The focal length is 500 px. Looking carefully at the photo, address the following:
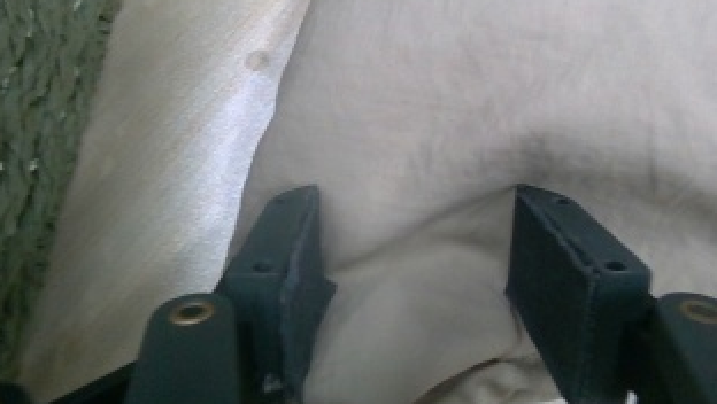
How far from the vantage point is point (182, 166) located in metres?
0.122

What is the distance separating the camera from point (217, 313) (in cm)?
6.7

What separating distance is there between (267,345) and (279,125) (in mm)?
54

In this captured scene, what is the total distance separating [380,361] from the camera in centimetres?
9.2

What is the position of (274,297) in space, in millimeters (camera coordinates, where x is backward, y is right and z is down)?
(-72, -12, 14)

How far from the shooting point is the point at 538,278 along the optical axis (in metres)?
0.086

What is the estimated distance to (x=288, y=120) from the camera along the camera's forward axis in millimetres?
110

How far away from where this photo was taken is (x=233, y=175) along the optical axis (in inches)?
4.72

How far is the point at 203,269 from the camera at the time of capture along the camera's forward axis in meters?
0.115

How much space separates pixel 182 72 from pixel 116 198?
0.119 ft

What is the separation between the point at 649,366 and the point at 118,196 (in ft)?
0.365

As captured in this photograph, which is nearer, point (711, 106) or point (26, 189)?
point (26, 189)

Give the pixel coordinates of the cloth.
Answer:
(573, 67)

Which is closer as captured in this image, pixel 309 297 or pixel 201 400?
pixel 201 400

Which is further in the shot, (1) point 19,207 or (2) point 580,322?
(1) point 19,207

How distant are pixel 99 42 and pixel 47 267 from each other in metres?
0.056

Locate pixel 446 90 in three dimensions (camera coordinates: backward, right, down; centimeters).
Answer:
(-11.5, 2.1, -2.6)

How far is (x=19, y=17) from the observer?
0.292 ft
